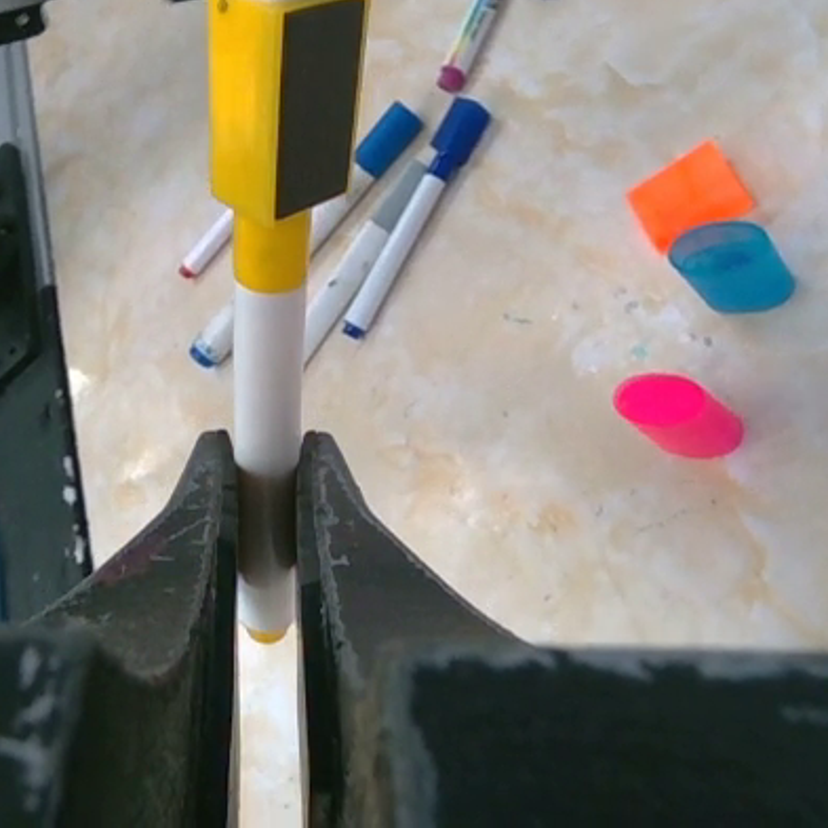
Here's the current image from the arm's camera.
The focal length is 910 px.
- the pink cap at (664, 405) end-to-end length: 3.5 cm
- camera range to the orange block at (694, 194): 28.0 cm
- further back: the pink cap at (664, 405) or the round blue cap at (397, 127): the round blue cap
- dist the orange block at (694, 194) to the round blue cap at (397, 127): 13.6 cm
